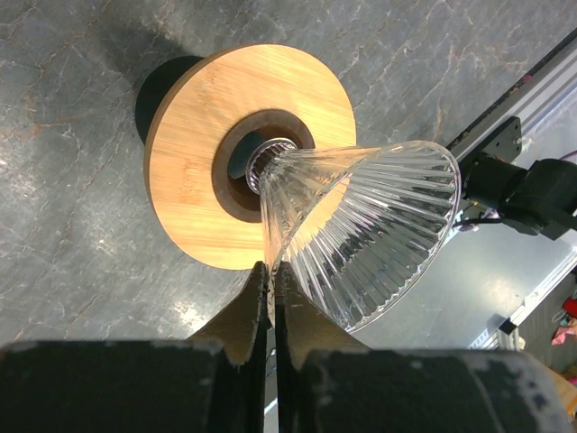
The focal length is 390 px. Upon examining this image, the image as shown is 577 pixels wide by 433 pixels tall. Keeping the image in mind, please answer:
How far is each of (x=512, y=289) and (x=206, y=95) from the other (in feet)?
2.734

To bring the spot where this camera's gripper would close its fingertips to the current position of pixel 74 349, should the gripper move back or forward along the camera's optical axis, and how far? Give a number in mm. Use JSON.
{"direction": "back", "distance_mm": 117}

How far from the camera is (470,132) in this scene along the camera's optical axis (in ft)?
1.719

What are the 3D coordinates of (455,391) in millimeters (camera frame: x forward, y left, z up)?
(31, -13, -14)

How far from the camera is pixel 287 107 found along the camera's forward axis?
19.5 centimetres

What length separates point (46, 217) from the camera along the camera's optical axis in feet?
0.949

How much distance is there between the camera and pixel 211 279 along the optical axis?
0.396 m

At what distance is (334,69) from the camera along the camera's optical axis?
372 mm

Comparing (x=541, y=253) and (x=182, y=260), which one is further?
(x=541, y=253)

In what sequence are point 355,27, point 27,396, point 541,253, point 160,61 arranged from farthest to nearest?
point 541,253 → point 355,27 → point 160,61 → point 27,396

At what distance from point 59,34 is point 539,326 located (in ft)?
13.716

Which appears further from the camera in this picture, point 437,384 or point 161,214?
point 161,214

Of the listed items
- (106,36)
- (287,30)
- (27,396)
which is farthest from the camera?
(287,30)

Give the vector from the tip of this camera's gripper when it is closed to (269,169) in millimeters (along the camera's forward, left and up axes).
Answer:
(46, 4, 43)

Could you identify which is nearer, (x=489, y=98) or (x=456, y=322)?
(x=489, y=98)

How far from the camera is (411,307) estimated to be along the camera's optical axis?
0.625m

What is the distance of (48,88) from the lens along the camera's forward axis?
25.7 centimetres

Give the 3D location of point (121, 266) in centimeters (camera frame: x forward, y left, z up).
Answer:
(33.8, 14.8, -4.4)

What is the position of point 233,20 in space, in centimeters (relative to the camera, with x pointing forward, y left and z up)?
(30.4, 4.4, 15.4)

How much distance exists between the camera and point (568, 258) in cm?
90.6

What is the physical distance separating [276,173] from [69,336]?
0.908ft

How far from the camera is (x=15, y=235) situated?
0.283 m

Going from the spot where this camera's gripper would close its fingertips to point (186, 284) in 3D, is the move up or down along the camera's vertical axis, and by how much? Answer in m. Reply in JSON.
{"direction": "down", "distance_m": 0.048}

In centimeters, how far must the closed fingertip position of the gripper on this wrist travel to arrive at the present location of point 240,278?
27.5

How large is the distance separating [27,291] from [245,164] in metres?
0.233

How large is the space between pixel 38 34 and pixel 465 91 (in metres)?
0.451

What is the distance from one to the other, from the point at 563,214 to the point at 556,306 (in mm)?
3823
